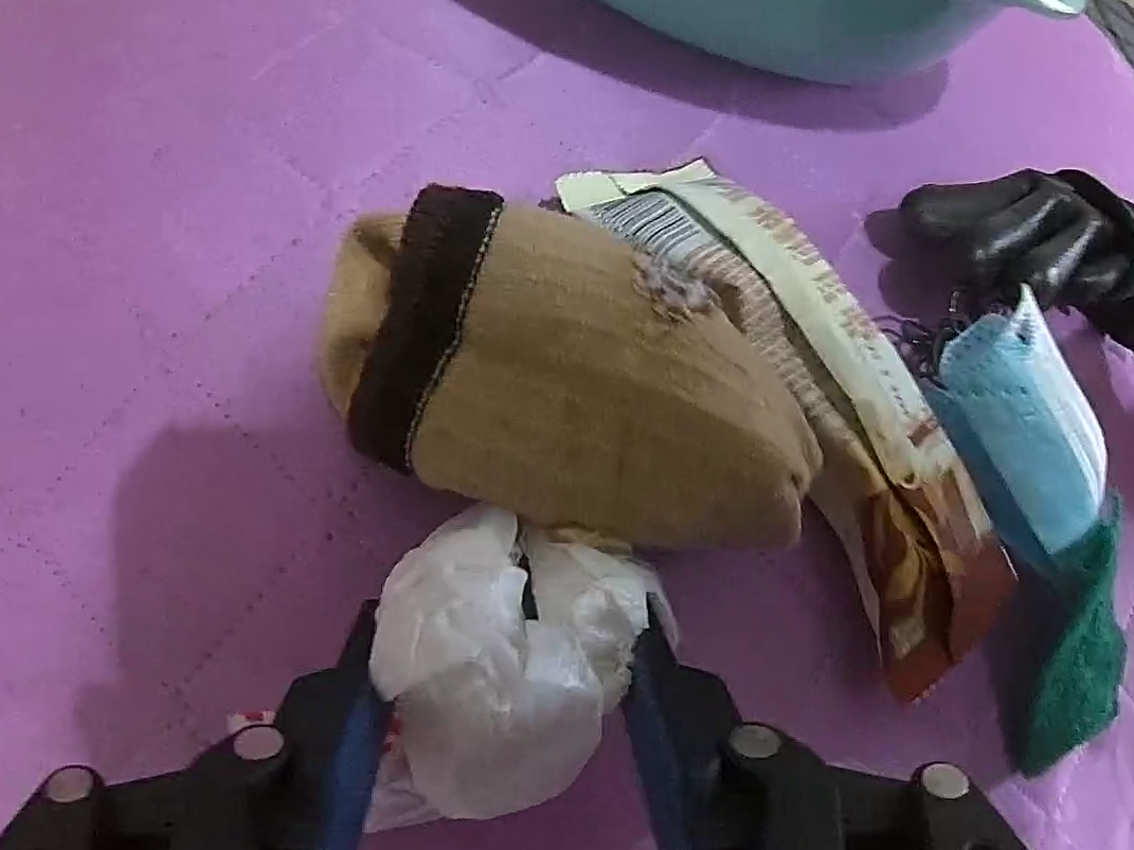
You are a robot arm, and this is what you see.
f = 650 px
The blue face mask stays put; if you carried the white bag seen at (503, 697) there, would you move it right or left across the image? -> right
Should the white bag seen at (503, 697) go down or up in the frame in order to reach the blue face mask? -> up
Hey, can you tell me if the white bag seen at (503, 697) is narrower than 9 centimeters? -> yes
